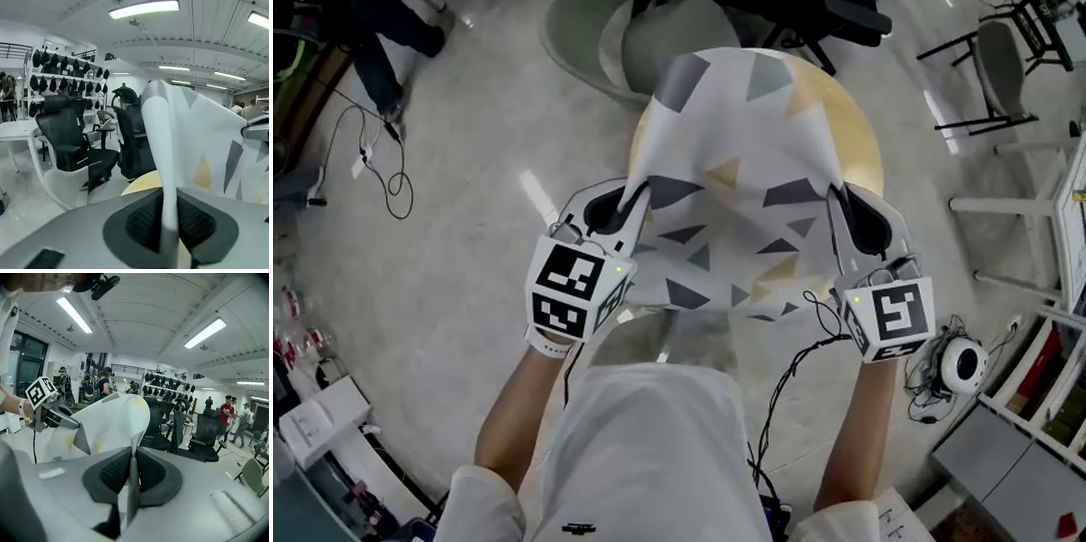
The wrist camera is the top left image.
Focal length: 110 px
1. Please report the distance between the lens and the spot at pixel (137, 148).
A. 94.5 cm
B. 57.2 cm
A
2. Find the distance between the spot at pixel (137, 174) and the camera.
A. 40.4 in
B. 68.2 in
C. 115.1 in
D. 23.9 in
A
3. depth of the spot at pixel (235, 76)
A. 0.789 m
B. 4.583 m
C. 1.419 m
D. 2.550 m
D
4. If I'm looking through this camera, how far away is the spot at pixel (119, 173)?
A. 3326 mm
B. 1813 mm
B
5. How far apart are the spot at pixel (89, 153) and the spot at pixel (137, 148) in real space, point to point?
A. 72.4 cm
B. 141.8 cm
A
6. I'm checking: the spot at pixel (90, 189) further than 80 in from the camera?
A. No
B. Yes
A
